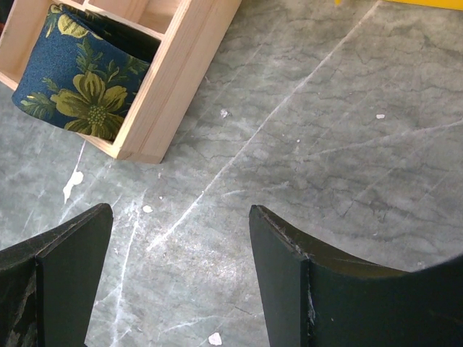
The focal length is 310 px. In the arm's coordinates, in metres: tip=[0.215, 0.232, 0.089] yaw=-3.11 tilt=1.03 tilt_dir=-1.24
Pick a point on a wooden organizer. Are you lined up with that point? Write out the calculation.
Wooden organizer: pixel (187, 23)
Where the gripper would land, going straight down: (234, 207)
Offset right in the image ≈ -0.009 m
Offset up in the image ≈ 0.111 m
Image right, in the arm's axes = (cos(yaw), sin(yaw)) = (cos(-3.11), sin(-3.11)) = (-1.000, -0.032)
Image up, in the arm's axes = (-sin(yaw), cos(yaw)) = (0.032, -1.000)
Move = offset right × image right + offset up × image up = -0.009 × (-1.000, -0.032) + 0.111 × (0.032, -1.000) = (0.013, -0.111) m
Goal = tip + move = (0.215, 0.232) + (0.013, -0.111) = (0.228, 0.121) m
Length of the move = √(0.013² + (-0.111)²) = 0.112 m
Lined up (within 0.02 m)? 0.112 ≥ 0.02, so no
